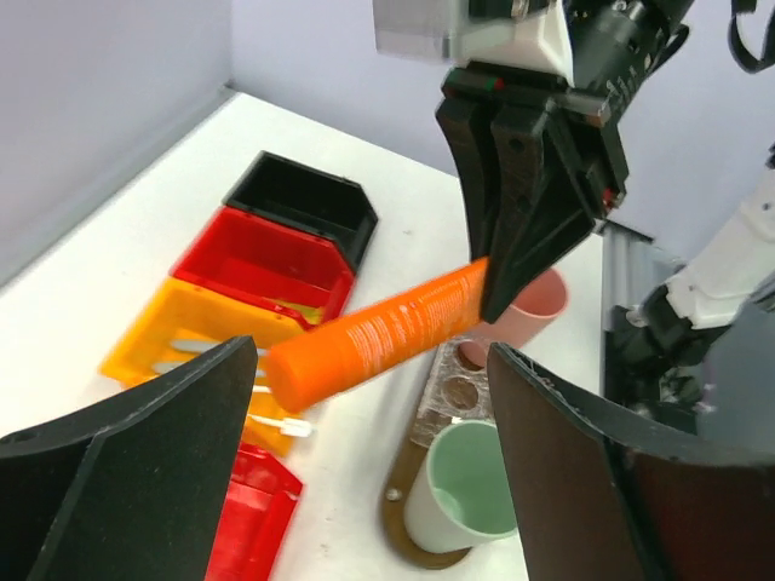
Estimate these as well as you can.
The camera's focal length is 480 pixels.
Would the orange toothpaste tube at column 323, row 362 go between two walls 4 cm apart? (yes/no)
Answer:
Yes.
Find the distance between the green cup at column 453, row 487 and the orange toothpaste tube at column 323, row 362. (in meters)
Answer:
Roughly 0.322 m.
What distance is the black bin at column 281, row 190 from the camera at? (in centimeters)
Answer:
The black bin at column 281, row 190 sits about 67.6 cm away.
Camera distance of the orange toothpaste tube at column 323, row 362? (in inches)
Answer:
7.4 in or so.
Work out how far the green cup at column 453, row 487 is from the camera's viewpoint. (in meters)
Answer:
0.454 m from the camera.
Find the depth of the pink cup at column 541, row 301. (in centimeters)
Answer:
52.6 cm.
